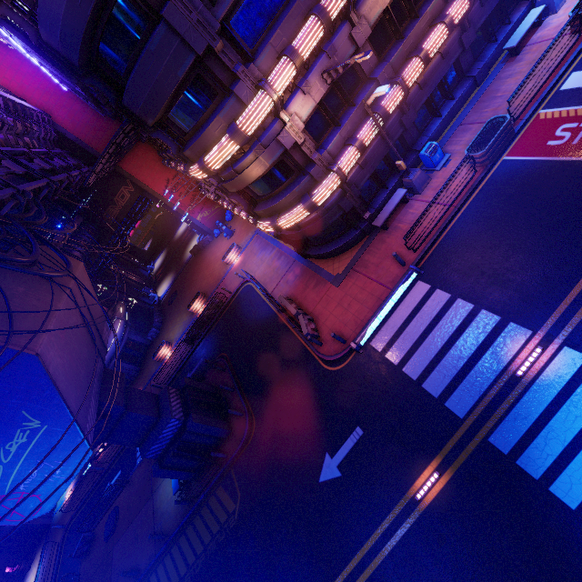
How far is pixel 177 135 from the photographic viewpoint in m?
14.1

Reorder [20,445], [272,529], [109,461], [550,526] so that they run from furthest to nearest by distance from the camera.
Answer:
[109,461], [272,529], [20,445], [550,526]

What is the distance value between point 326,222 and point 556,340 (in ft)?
36.2

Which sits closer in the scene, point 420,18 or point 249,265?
point 420,18

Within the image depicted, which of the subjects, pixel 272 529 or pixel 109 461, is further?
pixel 109 461

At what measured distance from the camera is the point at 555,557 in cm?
732

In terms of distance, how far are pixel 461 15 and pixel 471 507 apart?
2045 centimetres

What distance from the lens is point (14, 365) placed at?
9.22m

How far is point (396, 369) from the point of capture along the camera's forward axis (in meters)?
12.5

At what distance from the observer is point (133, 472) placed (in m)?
23.7

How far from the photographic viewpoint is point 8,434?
32.7 ft

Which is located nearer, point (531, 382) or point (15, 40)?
point (531, 382)

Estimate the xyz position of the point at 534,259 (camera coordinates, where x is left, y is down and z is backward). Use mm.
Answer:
(-8999, -1161, -10766)

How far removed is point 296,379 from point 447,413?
793 centimetres

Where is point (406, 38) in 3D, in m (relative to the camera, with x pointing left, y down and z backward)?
(-5.49, -12.05, -13.89)

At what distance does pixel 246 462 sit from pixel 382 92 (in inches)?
740

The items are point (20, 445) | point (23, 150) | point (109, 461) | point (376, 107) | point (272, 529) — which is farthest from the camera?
point (109, 461)

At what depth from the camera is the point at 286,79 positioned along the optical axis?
1161 cm

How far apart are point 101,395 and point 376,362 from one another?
13.5 metres

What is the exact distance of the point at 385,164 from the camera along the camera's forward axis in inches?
666

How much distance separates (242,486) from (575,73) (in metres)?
25.5

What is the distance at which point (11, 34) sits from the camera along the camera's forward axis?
13188mm

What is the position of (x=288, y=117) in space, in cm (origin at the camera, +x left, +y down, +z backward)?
(10, -755, -1268)
